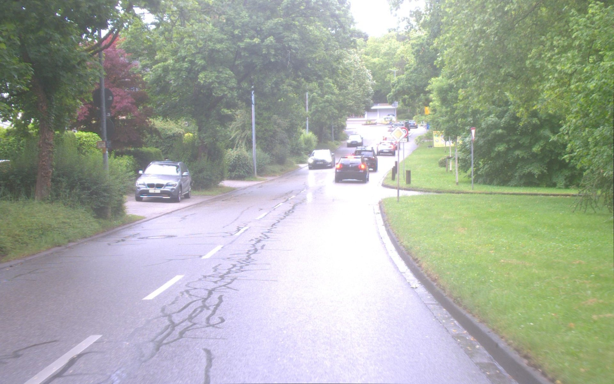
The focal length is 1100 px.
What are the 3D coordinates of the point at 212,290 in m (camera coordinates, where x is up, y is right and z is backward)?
(-1.34, -1.22, -14.46)

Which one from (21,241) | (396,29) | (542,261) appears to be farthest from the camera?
(396,29)

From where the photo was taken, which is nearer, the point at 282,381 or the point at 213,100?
the point at 282,381

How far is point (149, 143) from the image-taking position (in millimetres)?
51108

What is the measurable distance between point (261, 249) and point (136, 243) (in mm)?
3964

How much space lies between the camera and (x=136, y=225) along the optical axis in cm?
3016

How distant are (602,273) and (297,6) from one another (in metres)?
36.2

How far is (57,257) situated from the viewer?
21.6m

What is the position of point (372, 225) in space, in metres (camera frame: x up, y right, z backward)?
(-0.99, 1.82, -29.50)

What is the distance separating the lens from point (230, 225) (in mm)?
29279

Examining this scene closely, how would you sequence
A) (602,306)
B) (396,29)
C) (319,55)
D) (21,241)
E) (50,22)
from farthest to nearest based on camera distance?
(319,55) > (396,29) > (21,241) > (50,22) > (602,306)

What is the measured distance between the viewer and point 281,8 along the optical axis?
49648 millimetres

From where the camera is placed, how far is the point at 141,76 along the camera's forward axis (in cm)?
5100

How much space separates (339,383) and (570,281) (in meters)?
5.79

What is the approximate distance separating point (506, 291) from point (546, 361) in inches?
169

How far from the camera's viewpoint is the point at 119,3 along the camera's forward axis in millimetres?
16325

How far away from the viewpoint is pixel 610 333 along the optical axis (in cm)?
917

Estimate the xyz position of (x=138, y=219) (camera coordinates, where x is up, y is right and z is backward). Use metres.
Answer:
(-0.91, -4.92, -32.44)

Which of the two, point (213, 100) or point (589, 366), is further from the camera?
point (213, 100)

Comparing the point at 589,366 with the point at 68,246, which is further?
the point at 68,246

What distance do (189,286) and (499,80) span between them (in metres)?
24.2

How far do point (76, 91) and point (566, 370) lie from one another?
74.0ft

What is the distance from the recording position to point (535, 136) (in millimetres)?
56472
